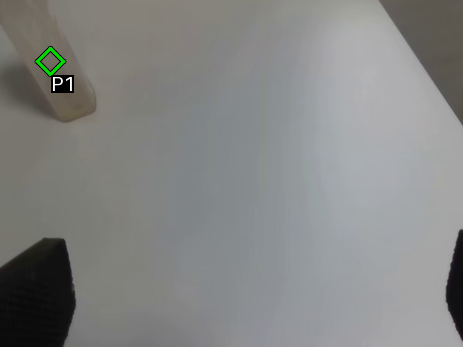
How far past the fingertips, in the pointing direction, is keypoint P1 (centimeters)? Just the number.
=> 33.9
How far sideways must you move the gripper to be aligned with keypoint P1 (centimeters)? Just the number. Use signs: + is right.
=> -18.3
